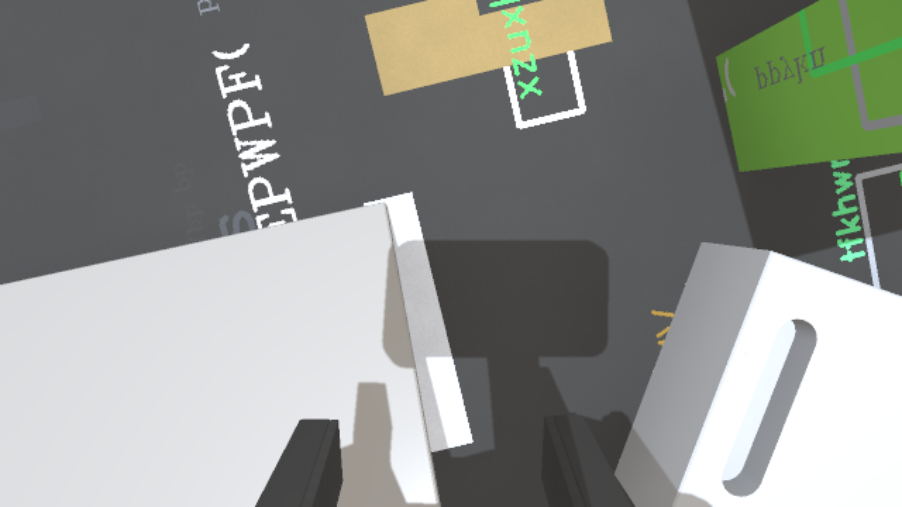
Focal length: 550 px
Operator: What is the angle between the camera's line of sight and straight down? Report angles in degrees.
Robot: 5
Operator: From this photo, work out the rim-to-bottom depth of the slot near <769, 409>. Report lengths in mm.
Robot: 8
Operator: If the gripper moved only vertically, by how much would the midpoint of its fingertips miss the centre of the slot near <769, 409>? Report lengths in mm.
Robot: 81
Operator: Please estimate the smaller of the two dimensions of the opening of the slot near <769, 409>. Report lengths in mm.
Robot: 10
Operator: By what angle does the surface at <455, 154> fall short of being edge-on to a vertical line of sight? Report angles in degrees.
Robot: 90
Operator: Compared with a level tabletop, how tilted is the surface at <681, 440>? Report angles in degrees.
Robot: 90
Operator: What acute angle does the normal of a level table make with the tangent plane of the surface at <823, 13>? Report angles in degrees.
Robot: 0
